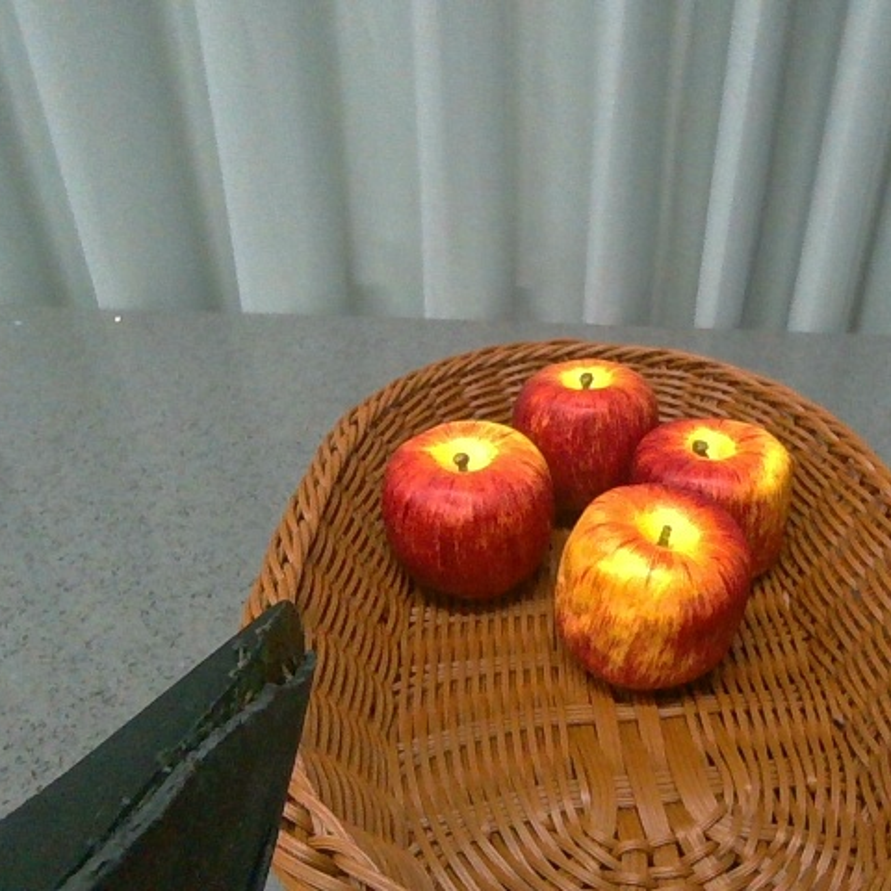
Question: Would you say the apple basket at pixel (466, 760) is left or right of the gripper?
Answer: left

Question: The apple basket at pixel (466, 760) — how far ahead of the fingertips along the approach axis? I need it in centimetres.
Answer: 8.5

